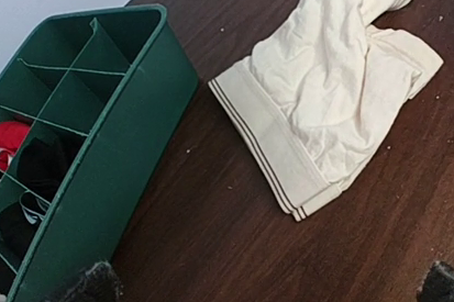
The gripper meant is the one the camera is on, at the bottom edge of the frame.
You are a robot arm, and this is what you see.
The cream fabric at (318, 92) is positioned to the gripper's right.
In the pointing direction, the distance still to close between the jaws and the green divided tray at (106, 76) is 8.8 inches.
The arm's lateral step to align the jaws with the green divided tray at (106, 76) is 5.6 inches left.
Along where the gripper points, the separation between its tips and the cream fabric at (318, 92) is 7.2 inches.
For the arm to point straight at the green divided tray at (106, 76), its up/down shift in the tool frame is 0.9 inches down.
